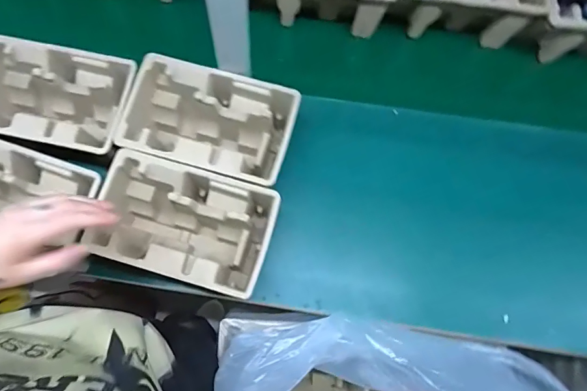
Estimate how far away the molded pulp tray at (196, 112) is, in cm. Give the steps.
Edge pixels: (130, 96), (290, 140)
True span ≈ 24.0 cm
Apparent span = √((290 − 130)² + (140 − 96)²) = 166 px
Focal length ≈ 390 px
Distance = focal length × true span ÷ apparent span = 390 × 24.0 ÷ 166 = 56.4 cm
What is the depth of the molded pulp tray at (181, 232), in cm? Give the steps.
Edge pixels: (98, 197), (268, 248)
True span ≈ 24.7 cm
Apparent span = √((268 − 98)² + (248 − 197)²) = 177 px
Distance = focal length × true span ÷ apparent span = 390 × 24.7 ÷ 177 = 54.4 cm
